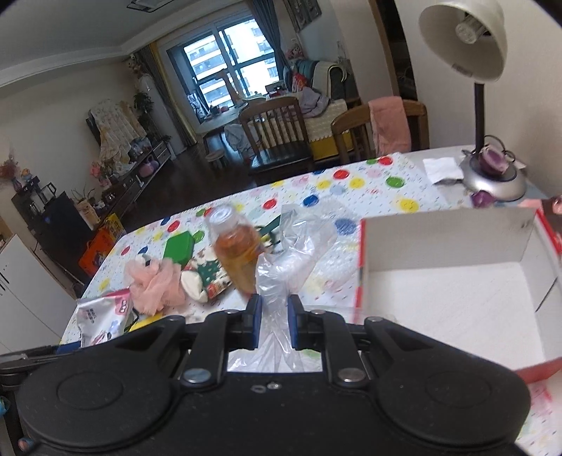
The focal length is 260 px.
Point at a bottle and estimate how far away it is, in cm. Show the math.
Location: (237, 244)
Endpoints: (216, 256), (260, 240)
Apparent span = √((260 − 216)² + (256 − 240)²) = 47 px
Real span ≈ 5.7 cm
Distance from the camera = focal length × real span ÷ apparent span = 260 × 5.7 ÷ 47 = 31.5 cm
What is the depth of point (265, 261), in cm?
16.7
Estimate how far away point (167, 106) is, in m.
4.077
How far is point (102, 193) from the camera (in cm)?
274.0
